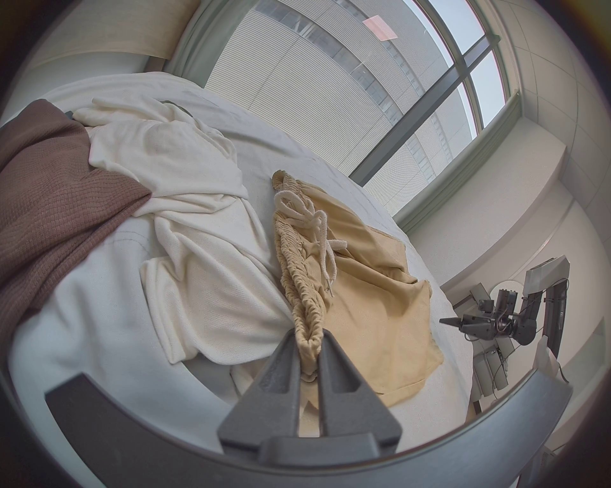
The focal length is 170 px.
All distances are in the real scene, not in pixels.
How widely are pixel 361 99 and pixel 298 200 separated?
1.32m

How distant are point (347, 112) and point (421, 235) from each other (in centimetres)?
163.2

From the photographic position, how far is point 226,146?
18.5 cm

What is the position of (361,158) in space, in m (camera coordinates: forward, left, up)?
(1.285, -0.484, 0.743)

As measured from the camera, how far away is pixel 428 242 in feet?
5.61

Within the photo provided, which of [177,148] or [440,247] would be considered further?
[440,247]

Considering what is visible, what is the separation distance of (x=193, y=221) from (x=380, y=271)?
9.74 inches

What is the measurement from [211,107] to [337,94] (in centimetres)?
93.4

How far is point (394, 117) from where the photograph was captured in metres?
1.05

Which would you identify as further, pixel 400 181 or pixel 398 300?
pixel 400 181

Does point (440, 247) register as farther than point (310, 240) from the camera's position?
Yes

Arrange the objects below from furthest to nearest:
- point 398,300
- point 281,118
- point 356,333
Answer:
point 281,118, point 398,300, point 356,333

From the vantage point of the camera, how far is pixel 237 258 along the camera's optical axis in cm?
9.9

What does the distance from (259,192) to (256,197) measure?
18 mm

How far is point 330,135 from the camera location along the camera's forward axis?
1.09 meters

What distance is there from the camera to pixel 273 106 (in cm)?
84.9

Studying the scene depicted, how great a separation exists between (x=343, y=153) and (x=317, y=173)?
867 mm

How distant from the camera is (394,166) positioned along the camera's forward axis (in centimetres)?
129.9

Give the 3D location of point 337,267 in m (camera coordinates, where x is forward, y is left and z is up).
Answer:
(0.209, -0.042, -0.030)

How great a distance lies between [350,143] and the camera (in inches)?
45.78

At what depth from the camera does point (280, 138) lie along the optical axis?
62.8cm

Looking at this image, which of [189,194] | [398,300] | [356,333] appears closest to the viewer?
[189,194]

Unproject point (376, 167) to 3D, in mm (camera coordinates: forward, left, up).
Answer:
(1259, -606, 659)
